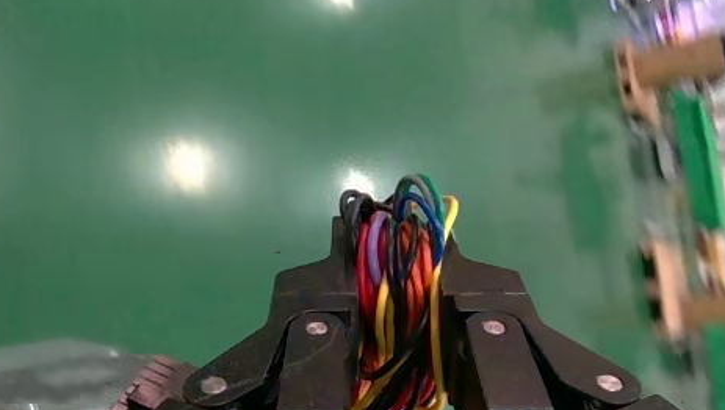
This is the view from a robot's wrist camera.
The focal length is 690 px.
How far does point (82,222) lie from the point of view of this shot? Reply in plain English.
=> The estimated depth of point (82,222) from the camera is 1.48 m.
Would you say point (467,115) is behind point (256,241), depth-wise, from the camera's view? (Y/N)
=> Y
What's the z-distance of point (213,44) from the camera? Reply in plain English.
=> The distance between the lens and point (213,44) is 1.90 m.
